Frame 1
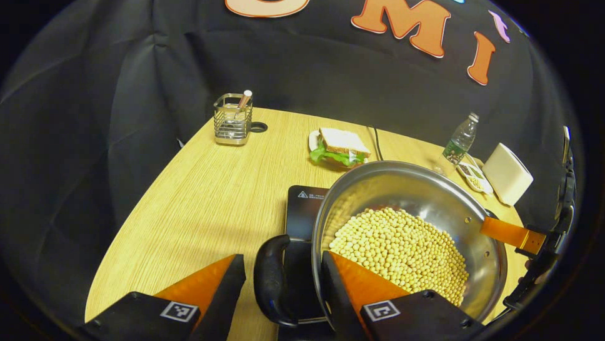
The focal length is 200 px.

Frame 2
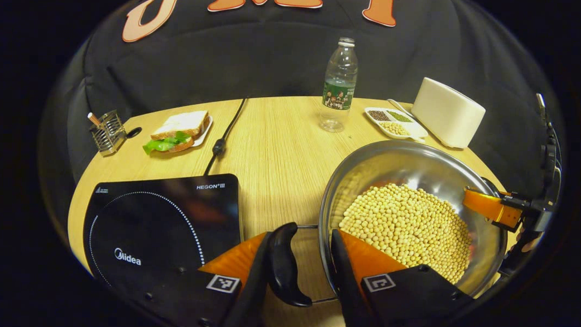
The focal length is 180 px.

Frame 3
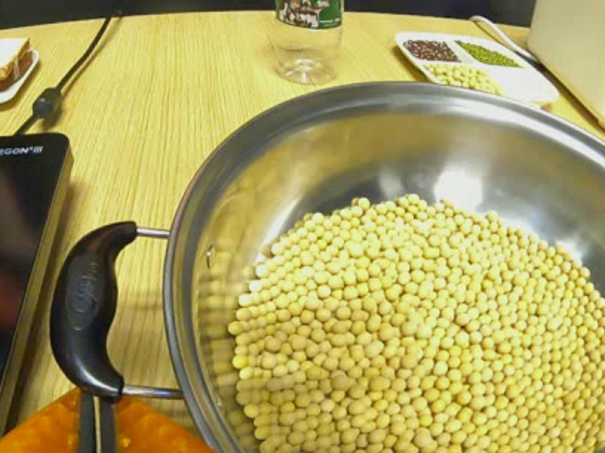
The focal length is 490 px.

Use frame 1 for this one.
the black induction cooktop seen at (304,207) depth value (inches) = 11.2
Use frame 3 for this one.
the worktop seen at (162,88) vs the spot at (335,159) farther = worktop seen at (162,88)
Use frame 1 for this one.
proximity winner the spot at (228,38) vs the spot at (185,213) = spot at (185,213)
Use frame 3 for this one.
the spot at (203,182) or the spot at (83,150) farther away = spot at (83,150)
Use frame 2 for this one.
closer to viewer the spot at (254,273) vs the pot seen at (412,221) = spot at (254,273)
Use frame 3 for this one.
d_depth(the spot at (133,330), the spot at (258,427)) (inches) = 1.3
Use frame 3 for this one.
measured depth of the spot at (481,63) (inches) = 18.1
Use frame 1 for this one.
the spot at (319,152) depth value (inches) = 18.8
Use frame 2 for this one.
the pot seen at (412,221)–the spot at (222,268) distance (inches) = 9.2
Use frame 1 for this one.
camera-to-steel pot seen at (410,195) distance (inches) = 10.8
